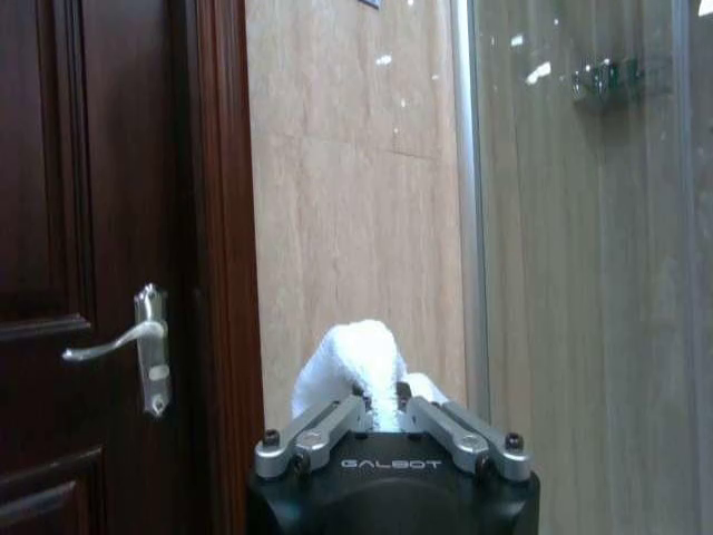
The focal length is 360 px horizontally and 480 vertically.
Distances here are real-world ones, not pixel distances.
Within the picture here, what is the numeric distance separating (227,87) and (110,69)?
0.18 metres

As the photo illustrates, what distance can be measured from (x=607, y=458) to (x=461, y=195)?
472 mm

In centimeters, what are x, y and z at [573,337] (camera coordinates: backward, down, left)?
(-68.6, 9.2, -40.2)

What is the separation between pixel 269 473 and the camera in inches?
5.06

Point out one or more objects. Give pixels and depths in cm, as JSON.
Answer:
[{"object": "towel", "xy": [351, 363], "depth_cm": 19.1}]

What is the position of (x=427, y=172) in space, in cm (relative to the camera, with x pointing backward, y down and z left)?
(-77.4, -15.9, -14.2)

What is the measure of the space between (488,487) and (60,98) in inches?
25.35

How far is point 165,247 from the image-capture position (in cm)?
57.3

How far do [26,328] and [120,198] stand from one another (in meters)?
0.17

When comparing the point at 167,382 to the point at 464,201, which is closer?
the point at 167,382

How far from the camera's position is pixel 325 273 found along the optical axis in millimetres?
628

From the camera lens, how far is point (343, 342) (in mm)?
200

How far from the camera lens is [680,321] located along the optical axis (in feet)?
1.83

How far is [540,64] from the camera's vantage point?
0.72 metres

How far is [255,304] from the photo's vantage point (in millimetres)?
539

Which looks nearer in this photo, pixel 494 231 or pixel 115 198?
pixel 115 198

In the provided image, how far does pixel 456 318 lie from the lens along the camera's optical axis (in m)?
0.81

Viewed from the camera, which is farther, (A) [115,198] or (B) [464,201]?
(B) [464,201]
